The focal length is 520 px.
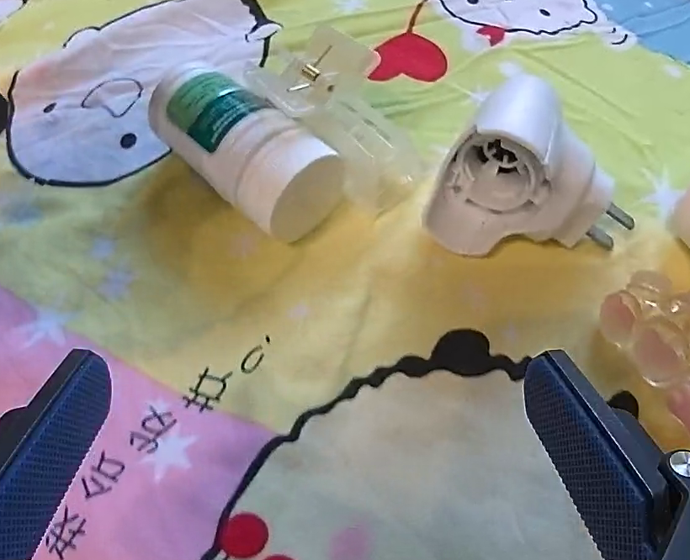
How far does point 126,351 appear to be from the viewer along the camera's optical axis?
167 mm

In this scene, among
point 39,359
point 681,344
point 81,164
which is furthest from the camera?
point 81,164

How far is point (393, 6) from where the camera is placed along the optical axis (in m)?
0.259

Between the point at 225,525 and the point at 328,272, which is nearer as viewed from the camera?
the point at 225,525

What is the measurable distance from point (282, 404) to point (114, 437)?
55 millimetres

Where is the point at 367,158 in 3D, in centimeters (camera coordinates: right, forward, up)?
(0.8, 18.0, 4.3)

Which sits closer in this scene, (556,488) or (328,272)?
(556,488)

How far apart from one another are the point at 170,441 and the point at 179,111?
0.388 feet

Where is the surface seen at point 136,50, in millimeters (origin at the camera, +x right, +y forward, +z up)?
(-117, 253, 126)

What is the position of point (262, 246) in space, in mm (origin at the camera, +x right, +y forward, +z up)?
(-30, 187, 12)

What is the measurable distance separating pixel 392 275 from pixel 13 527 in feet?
0.450

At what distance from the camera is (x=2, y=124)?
11.9cm

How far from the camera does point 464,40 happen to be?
0.781 feet

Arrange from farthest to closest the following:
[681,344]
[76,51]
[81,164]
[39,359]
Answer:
[76,51]
[81,164]
[39,359]
[681,344]

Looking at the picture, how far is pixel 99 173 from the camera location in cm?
21.4

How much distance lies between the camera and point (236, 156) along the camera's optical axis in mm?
167

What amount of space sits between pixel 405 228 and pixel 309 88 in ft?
0.198

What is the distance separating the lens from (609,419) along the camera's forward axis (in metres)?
0.088

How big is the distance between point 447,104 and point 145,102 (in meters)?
0.147

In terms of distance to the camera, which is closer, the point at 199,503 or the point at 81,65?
the point at 199,503

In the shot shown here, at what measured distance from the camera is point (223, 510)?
0.434ft

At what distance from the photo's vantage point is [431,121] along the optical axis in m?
0.212

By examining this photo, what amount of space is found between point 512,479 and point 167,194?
16.7 centimetres
